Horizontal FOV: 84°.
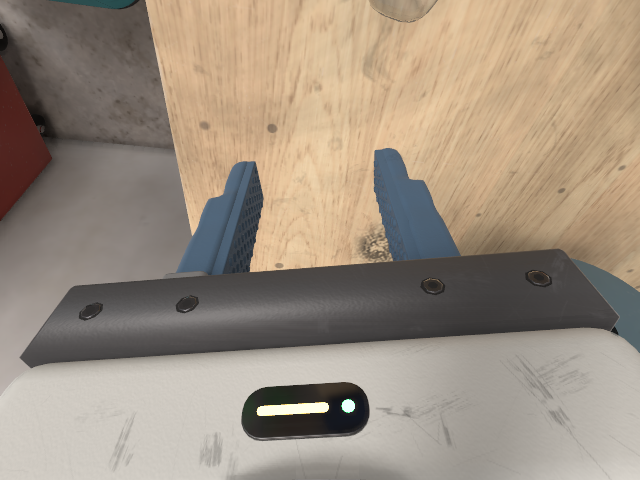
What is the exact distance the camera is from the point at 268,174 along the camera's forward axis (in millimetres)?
361

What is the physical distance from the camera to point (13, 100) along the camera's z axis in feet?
3.458

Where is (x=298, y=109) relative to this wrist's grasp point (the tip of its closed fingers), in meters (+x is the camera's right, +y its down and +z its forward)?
(-0.017, -0.084, 0.149)

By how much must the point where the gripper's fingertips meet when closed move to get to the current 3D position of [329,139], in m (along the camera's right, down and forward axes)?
(0.010, -0.064, 0.171)

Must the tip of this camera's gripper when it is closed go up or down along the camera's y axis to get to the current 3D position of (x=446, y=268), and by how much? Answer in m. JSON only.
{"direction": "down", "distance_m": 0.035}

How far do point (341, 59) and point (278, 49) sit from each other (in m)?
0.049

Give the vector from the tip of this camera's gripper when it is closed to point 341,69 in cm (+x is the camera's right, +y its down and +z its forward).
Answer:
(1.9, -10.7, 12.4)

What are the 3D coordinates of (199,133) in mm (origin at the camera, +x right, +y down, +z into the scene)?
(-110, -97, 326)

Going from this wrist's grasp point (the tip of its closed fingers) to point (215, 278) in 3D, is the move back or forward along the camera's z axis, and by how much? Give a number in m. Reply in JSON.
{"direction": "back", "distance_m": 0.082}

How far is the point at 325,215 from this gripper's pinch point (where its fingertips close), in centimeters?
24.3

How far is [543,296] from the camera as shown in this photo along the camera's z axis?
0.067 metres

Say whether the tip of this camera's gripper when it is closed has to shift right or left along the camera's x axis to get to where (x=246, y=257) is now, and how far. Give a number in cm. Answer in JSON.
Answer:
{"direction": "left", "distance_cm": 2.4}

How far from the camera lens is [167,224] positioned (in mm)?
1114

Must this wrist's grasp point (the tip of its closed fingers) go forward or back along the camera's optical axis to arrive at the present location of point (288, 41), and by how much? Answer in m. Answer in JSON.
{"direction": "forward", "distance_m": 0.108}

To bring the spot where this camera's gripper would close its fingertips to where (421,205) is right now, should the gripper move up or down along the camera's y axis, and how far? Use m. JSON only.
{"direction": "down", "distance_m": 0.018}

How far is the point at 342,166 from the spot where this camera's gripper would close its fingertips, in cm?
20.0

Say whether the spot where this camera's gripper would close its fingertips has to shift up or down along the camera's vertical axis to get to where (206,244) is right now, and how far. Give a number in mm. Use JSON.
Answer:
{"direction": "down", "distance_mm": 31}

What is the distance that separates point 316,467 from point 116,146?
1.551 meters

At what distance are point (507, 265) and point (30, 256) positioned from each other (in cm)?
122.4

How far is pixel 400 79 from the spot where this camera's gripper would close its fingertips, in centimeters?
17.9
